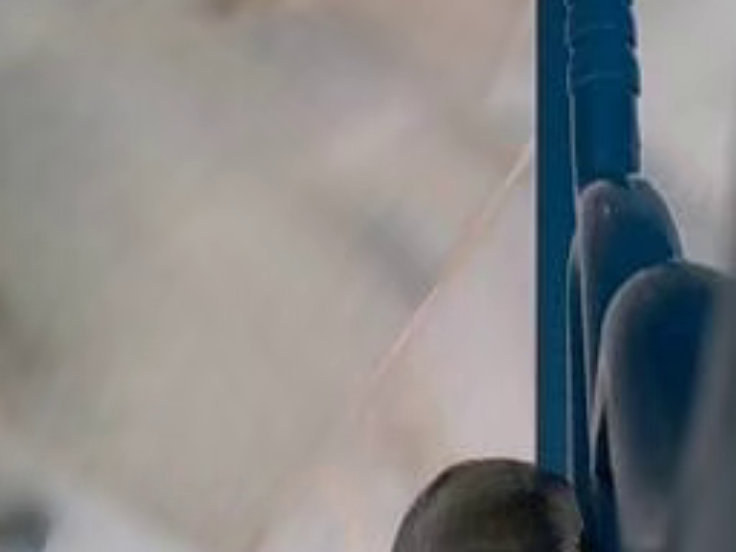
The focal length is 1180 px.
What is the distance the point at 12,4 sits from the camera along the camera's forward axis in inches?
29.02

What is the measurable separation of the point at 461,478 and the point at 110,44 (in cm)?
64.3

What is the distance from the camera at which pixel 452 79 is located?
0.67 metres

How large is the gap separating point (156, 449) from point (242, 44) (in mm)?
234

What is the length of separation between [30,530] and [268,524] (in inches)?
5.58

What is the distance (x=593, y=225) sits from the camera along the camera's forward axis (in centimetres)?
12.5

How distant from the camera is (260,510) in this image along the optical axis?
0.68 meters

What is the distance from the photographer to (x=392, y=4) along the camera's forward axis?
2.228ft

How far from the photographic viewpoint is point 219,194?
690mm

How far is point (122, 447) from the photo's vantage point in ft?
2.27

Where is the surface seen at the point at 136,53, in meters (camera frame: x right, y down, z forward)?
(-0.128, -0.124, 0.707)

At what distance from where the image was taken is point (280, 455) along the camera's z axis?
0.67m

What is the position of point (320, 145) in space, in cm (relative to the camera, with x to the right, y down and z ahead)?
(-2.5, -7.2, 68.1)

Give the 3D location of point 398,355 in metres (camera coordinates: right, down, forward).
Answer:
(0.018, 0.045, 0.665)

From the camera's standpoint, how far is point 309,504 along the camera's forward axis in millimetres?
669
